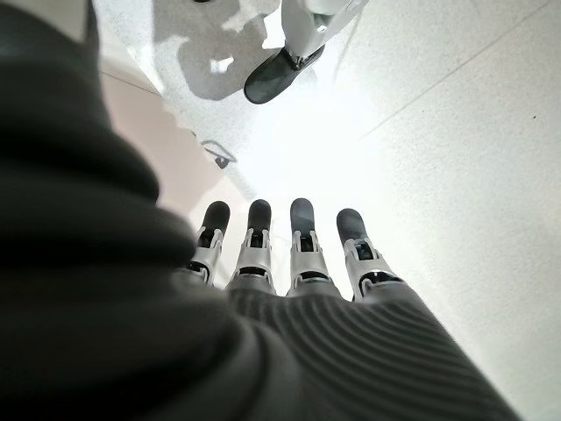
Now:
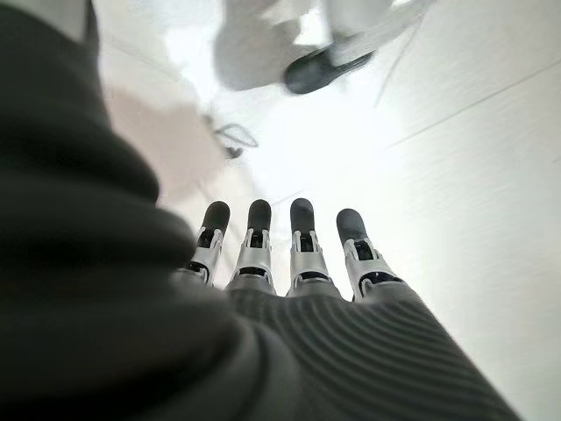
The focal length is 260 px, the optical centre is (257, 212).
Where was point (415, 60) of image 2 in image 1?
[382, 43]
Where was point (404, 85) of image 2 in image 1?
[375, 69]
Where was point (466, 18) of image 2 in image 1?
out of view
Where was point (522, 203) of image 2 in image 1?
[511, 164]
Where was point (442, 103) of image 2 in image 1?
[414, 81]
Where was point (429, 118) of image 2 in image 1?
[404, 97]
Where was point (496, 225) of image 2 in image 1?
[489, 190]
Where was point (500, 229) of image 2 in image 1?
[494, 192]
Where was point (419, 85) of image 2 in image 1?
[389, 67]
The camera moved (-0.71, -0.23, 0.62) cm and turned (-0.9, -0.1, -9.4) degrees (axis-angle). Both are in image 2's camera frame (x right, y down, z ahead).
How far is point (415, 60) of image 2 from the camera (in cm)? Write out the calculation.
Match in image 1: (382, 43)
Lens distortion: small
Corrected for the turn = (382, 43) rotated by (0.9, 0.1, 9.4) degrees = (410, 60)
Shift in x = 410 - 415 = -5 px, too small to triangulate
Depth by eye ≈ 49.3 cm
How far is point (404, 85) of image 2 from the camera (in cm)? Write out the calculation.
Match in image 1: (375, 69)
Lens distortion: small
Corrected for the turn = (375, 69) rotated by (0.9, 0.1, 9.4) degrees = (399, 85)
Shift in x = 399 - 404 = -5 px, too small to triangulate
Depth by eye ≈ 50.4 cm
